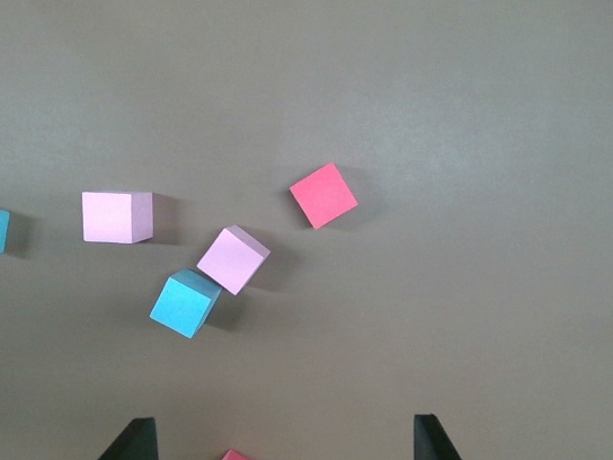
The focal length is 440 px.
**Question:** is the pink block @ x=325, y=197 thinner than 32 mm across
[1] Yes [2] No
**Answer:** [2]

